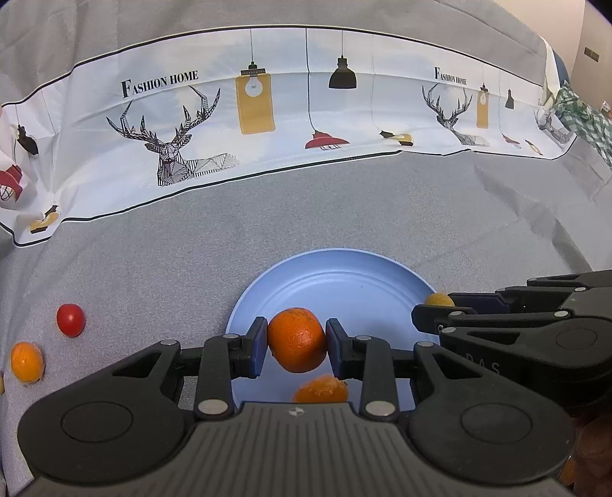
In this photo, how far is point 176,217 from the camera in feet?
1.06

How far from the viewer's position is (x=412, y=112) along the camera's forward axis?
54.4cm

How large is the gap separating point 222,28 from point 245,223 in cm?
33.2

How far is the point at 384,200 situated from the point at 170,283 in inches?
11.16

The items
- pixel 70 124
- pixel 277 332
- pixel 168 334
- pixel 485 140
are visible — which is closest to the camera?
pixel 277 332

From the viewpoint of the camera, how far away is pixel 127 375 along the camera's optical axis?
0.233 feet

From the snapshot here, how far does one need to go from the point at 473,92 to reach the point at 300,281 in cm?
70.6

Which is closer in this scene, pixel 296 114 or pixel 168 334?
pixel 168 334

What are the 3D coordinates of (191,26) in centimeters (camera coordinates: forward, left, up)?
(31.2, 16.9, 35.9)

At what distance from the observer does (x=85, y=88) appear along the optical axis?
28.9 cm

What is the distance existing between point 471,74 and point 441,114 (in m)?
0.16

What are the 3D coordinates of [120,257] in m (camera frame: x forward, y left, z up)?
(0.276, 0.201, -0.002)

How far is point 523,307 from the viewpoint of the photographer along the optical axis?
13.9 cm

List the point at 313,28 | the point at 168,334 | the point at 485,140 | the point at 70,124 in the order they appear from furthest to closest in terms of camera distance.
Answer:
the point at 485,140, the point at 313,28, the point at 70,124, the point at 168,334

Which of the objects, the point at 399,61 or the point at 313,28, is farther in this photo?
the point at 399,61

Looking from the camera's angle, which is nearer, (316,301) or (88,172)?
(316,301)

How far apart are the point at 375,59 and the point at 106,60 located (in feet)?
1.58

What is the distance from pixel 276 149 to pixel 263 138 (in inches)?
1.64

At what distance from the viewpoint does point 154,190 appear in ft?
1.17

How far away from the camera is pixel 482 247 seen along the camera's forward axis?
0.33m

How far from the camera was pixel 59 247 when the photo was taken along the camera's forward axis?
0.27m

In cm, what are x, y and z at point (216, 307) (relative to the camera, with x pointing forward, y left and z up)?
(25.4, 7.7, -4.7)

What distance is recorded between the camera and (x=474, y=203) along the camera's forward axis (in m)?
0.39
